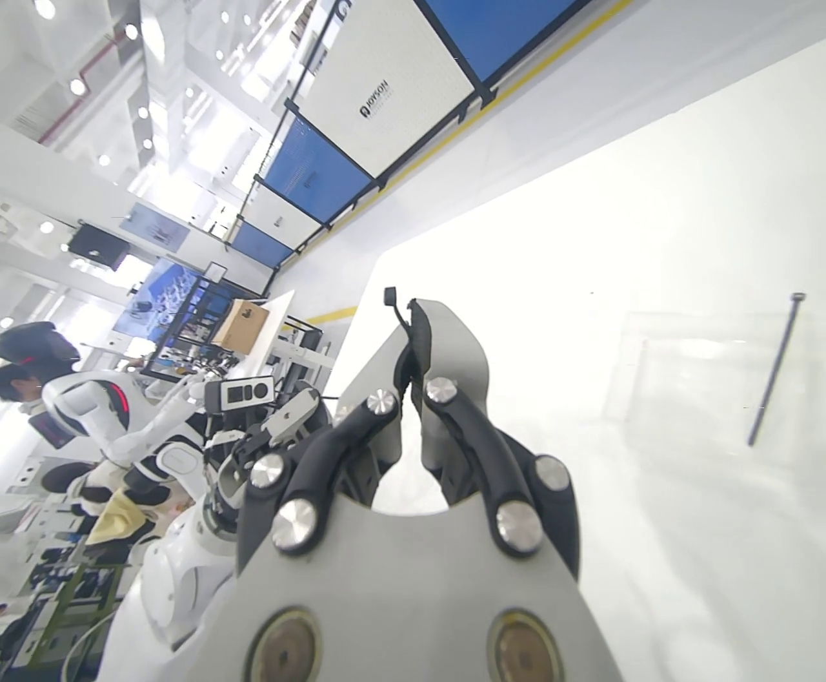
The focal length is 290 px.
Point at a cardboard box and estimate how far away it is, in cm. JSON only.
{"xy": [242, 325], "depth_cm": 169.3}
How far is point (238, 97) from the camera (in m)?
4.207
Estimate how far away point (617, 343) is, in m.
0.276
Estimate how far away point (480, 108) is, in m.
2.237
